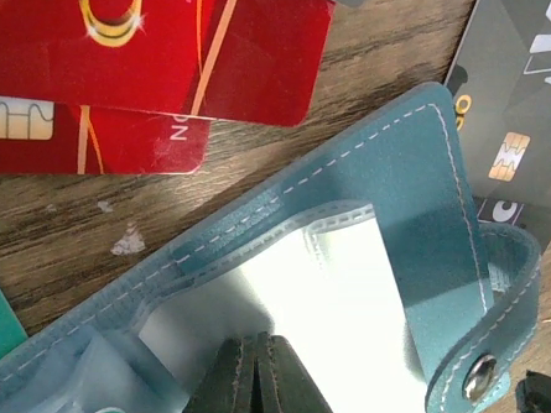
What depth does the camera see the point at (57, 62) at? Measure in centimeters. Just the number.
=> 5.9
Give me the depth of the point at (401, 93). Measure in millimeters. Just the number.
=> 90
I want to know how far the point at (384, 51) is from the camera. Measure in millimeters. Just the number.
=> 84
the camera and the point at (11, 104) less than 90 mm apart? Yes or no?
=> Yes
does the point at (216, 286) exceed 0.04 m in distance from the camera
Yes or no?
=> Yes
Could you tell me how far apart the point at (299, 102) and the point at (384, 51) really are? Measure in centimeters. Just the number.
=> 1.9
